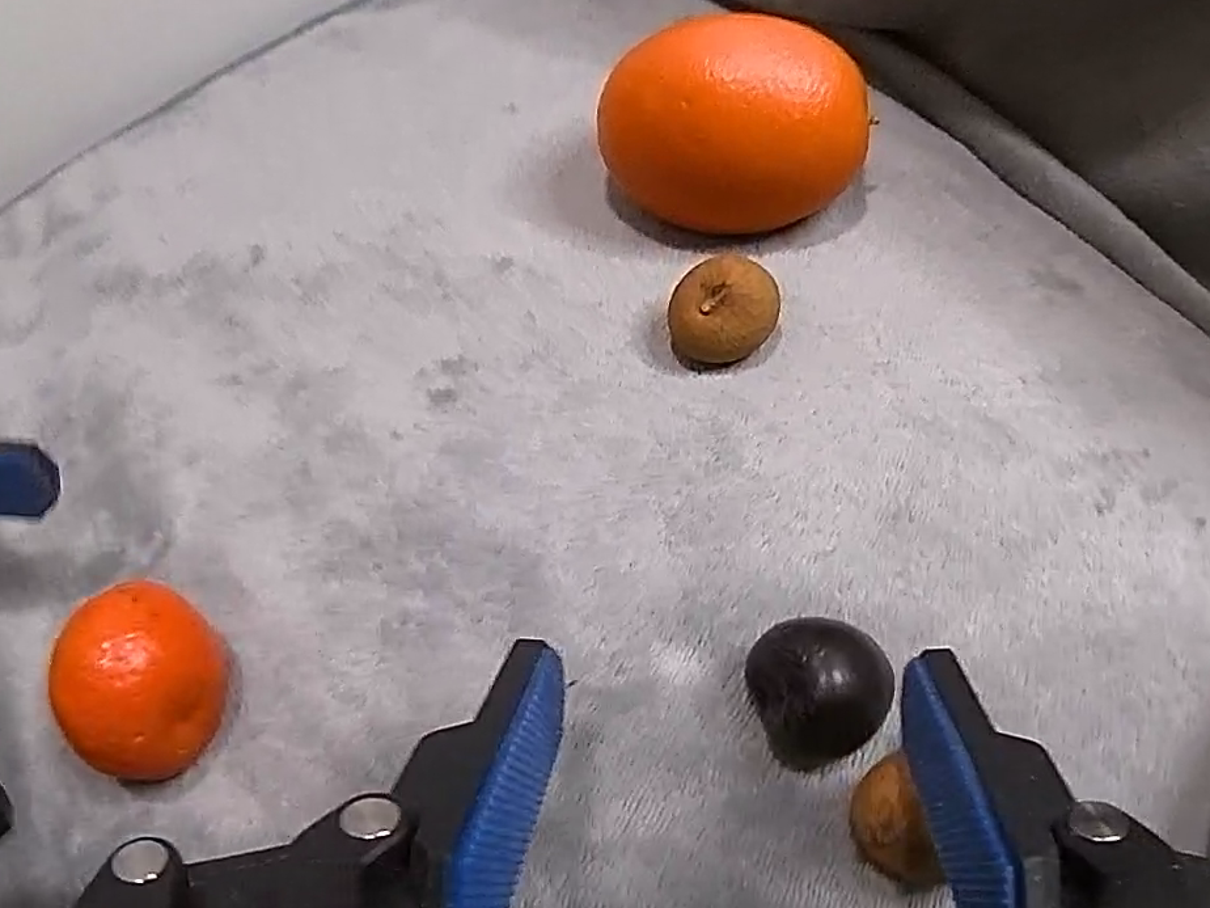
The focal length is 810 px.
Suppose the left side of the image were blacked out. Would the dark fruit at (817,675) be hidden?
No.
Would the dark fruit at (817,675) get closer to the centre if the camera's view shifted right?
Yes.
